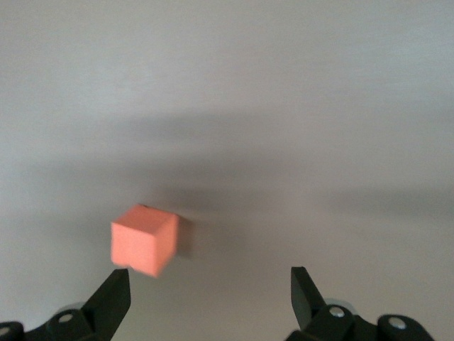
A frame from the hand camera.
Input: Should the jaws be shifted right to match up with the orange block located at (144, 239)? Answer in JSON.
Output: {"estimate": false}
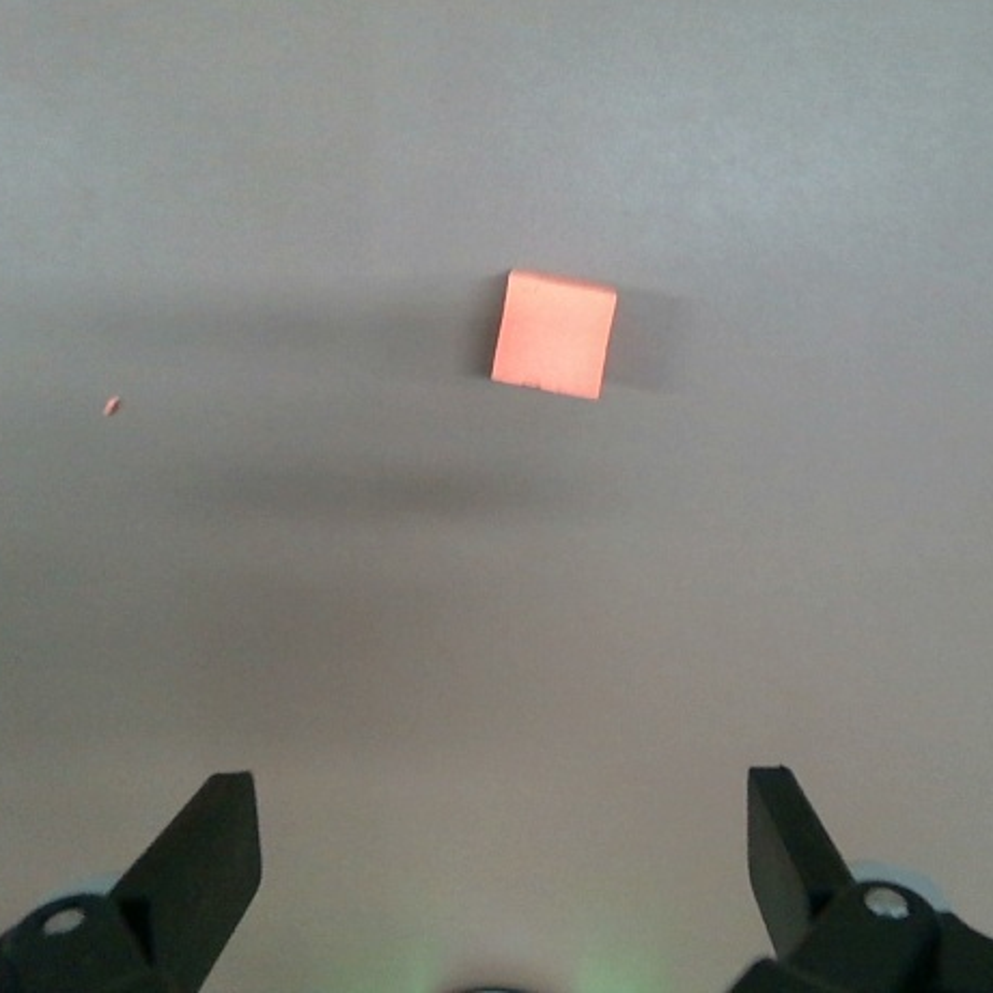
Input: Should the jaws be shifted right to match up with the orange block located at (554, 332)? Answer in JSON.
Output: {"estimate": true}
